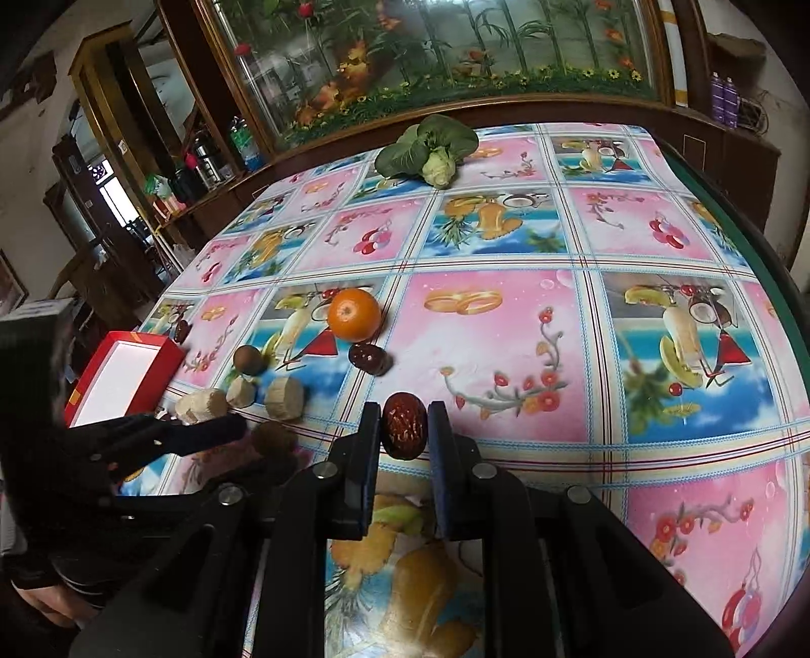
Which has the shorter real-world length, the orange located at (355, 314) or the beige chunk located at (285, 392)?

the beige chunk

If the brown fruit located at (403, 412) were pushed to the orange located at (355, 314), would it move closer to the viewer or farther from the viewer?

farther

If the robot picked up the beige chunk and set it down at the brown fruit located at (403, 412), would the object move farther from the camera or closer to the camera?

closer

